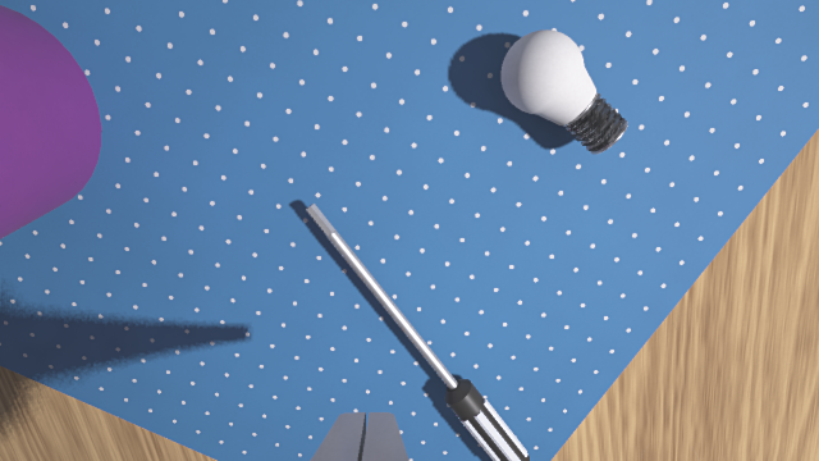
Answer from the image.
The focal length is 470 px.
[request] Say the move that gets the fingers lined up with point <553, 206>. Answer in centimeters. Count left and up as positive.
[reply] (-5.2, 3.9)
[request] How much does the wrist need to advance for the fingertips to be even with the screwdriver? Answer in centimeters.
[reply] 4.0
[request] What about the bulb, within 15cm of the jaw tips? Write 1 for yes and 0 for no.
[reply] 1
[request] how far is point <435, 22> in front of gripper along the direction its pointing
Answer in centimeters.
[reply] 4.3
[request] How far forward must the end effector still travel before its fingertips draw even with point <100, 272>? Answer in centimeters.
[reply] 4.8
